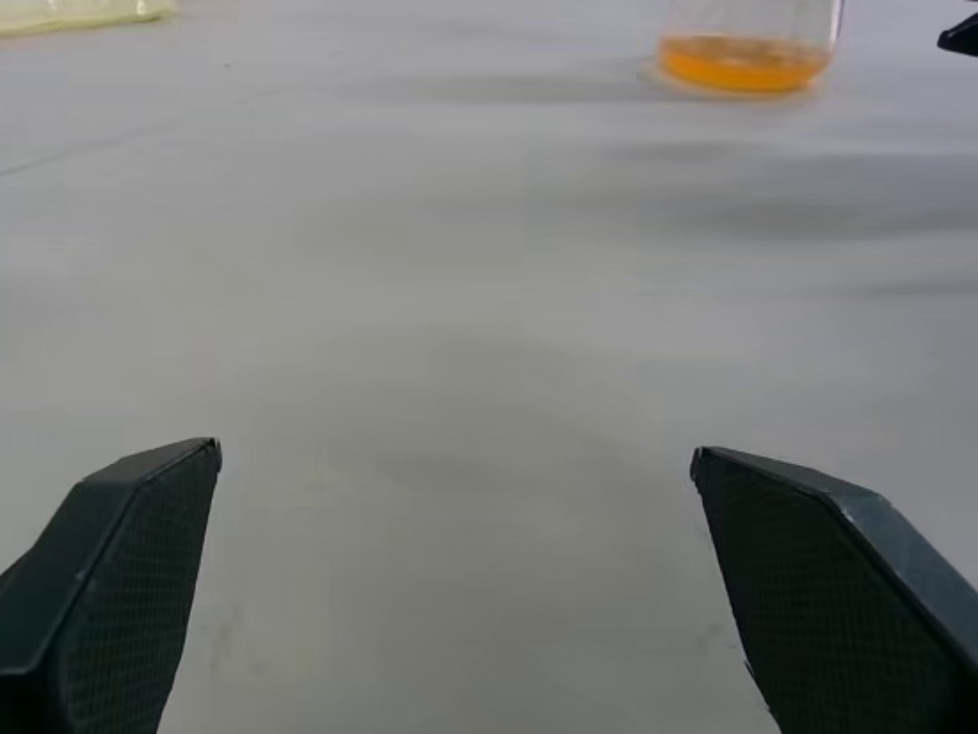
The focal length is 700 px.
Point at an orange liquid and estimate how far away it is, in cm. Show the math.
Pixel: (742, 64)
Edge pixels: (661, 58), (822, 70)
Span in pixels = √((822 - 661)² + (70 - 58)²) = 161 px
Real span ≈ 8.7 cm
Distance = focal length · real span / span in pixels = 700 · 8.7 / 161 = 37.8 cm
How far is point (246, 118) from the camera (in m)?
0.36
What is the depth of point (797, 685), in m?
0.07
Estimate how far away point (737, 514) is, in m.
0.09
